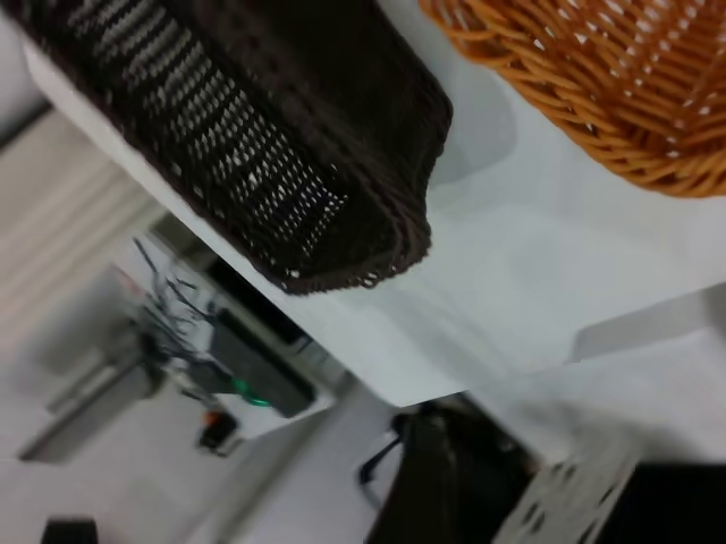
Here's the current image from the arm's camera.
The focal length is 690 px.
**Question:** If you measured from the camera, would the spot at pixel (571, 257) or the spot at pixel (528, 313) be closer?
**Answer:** spot at pixel (571, 257)

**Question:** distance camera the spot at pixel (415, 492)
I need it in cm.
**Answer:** 9.7

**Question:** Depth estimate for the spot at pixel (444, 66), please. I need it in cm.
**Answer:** 38.5

